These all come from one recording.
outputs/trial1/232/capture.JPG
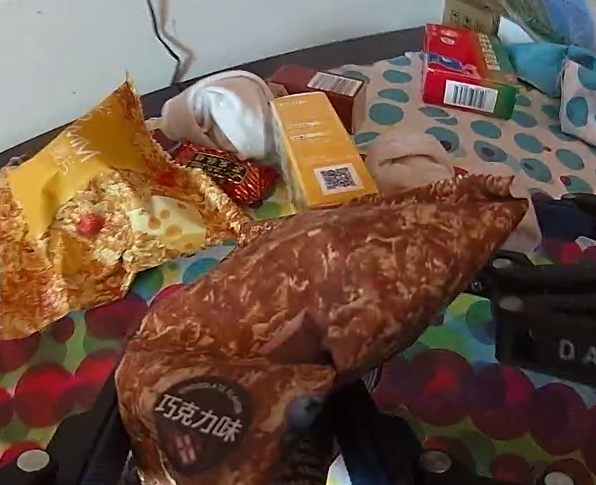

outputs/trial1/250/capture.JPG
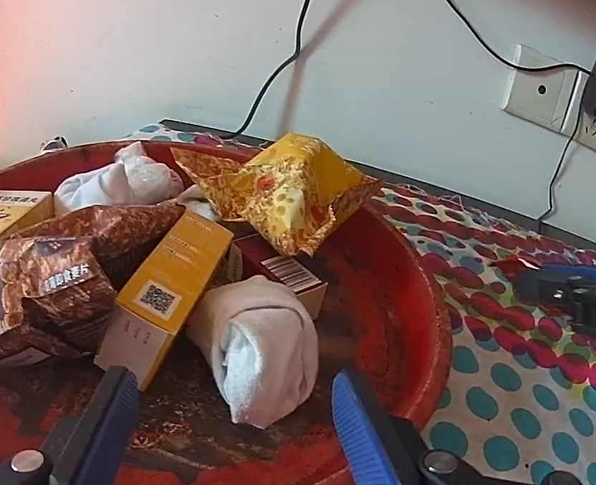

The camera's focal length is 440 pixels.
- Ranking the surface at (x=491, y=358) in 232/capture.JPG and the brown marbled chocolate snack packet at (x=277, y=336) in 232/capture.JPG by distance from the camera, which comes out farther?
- the surface at (x=491, y=358) in 232/capture.JPG
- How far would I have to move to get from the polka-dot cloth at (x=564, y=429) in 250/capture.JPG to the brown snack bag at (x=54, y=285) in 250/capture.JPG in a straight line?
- 11.9 inches
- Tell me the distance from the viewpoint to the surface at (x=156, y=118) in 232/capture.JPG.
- 12.2 inches
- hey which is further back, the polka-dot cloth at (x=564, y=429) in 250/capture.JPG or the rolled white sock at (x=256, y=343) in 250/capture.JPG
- the polka-dot cloth
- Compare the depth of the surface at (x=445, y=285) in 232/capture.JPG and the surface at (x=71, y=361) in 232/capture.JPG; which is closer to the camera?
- the surface at (x=445, y=285) in 232/capture.JPG
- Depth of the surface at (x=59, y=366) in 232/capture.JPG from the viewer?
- 7.0 inches
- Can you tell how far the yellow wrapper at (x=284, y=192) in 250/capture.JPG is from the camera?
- 10.3 inches
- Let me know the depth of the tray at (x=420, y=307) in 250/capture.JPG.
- 10.5 inches
